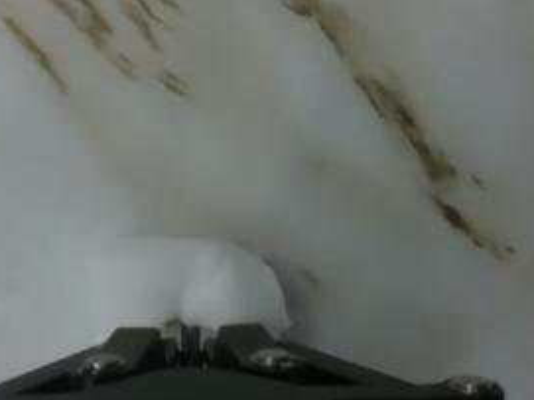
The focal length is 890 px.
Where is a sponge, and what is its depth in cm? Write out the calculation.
Pixel: (198, 280)
Edge pixels: (91, 288), (278, 286)
Size in pixels = sqrt((278 - 91)^2 + (288 - 286)^2) = 187 px
Actual size: about 5.5 cm
Depth = focal length * actual size / size in pixels = 890 * 5.5 / 187 = 26.2 cm
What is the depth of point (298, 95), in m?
0.265
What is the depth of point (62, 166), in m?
0.263
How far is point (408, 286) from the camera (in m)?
0.266
